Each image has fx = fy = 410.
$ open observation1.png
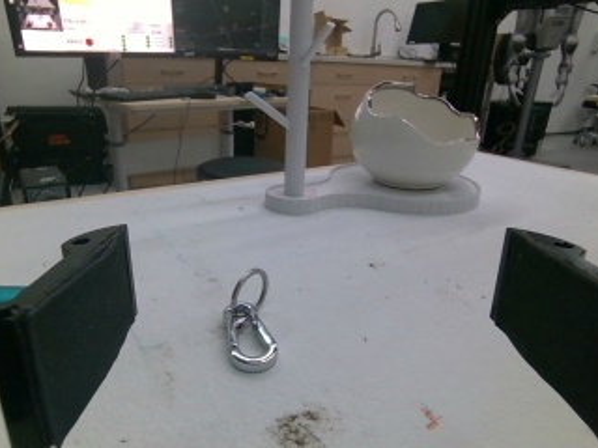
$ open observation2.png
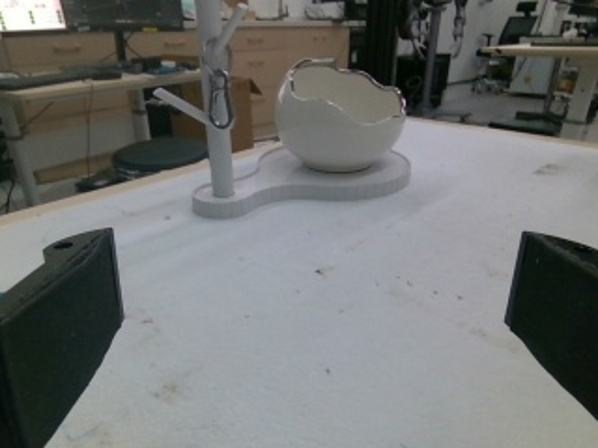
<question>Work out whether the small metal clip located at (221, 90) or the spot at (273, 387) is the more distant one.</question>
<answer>small metal clip located at (221, 90)</answer>
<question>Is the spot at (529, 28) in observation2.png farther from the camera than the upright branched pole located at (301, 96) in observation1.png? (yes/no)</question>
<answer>Yes</answer>
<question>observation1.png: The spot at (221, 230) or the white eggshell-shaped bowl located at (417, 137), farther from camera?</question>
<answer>white eggshell-shaped bowl located at (417, 137)</answer>
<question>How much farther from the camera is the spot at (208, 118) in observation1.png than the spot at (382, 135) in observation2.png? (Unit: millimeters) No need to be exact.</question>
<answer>1620</answer>
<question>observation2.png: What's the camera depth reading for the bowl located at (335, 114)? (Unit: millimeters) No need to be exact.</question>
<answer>373</answer>
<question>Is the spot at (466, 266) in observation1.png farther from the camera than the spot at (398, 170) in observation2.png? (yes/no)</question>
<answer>No</answer>
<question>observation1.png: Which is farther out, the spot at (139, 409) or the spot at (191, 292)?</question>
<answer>spot at (191, 292)</answer>
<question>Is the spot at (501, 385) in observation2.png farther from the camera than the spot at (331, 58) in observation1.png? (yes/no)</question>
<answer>No</answer>
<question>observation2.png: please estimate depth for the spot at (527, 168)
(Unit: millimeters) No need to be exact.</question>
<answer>485</answer>
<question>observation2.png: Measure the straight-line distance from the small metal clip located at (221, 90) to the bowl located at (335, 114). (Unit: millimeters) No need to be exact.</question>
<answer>107</answer>
